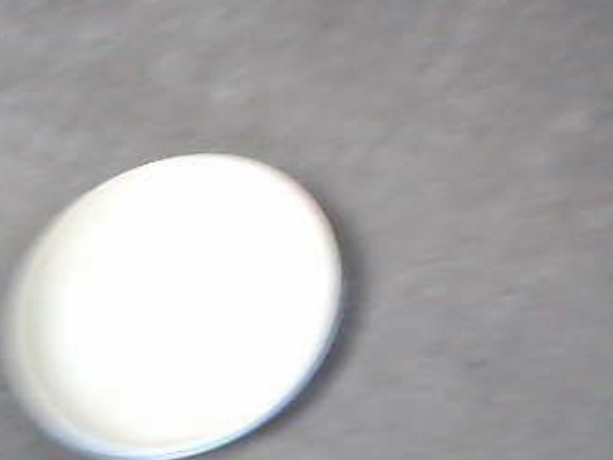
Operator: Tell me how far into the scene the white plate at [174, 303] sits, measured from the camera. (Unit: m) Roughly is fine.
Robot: ~0.53 metres
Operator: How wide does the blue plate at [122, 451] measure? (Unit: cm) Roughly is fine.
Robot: ~23 centimetres
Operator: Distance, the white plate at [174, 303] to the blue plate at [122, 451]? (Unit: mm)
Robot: ~105 millimetres
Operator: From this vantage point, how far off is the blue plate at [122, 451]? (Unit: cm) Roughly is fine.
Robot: ~47 centimetres
